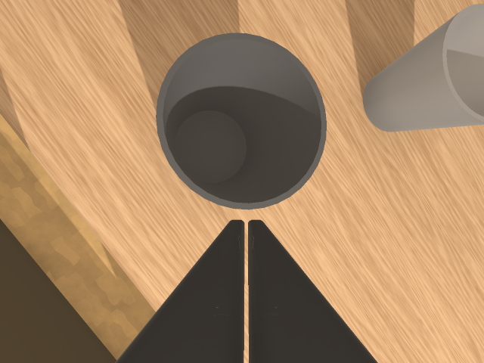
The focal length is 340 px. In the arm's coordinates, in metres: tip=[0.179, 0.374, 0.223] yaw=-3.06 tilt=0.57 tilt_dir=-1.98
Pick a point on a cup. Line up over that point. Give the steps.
Cup: pixel (241, 121)
Where the gripper would land: (186, 209)
Error right in the image: about 0.037 m
Error up in the image: about 0.063 m
Image right, in the arm's axes = (cos(yaw), sin(yaw)) = (cos(-3.06), sin(-3.06)) = (-0.997, -0.082)
Image up, in the arm's axes = (-sin(yaw), cos(yaw)) = (0.082, -0.997)
Move = error right * image right + error up * image up = 0.037 * (-0.997, -0.082) + 0.063 * (0.082, -0.997) = (-0.032, -0.066) m
Target = tip + move = (0.179, 0.374) + (-0.032, -0.066) = (0.147, 0.308) m
Distance to move = sqrt((-0.032)^2 + (-0.066)^2) = 0.073 m
Lined up before moving (within 0.02 m)? 0.073 >= 0.02, so no
